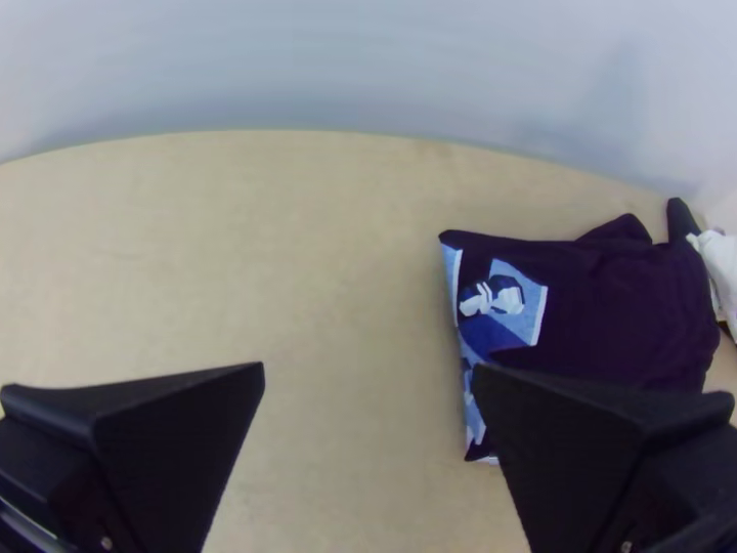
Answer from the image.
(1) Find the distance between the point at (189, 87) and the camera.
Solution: The point at (189, 87) sits about 11.3 inches away.
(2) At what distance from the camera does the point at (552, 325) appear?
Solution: Depth: 8.5 inches.
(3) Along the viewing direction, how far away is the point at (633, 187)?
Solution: It's roughly 16.1 inches from the lens.
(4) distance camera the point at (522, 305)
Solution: Estimated at 8.5 inches.
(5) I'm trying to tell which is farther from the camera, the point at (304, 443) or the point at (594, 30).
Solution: The point at (594, 30) is the farther one.
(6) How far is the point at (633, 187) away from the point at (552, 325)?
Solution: 14.8 inches or so.
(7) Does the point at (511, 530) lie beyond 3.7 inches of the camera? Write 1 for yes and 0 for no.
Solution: 1
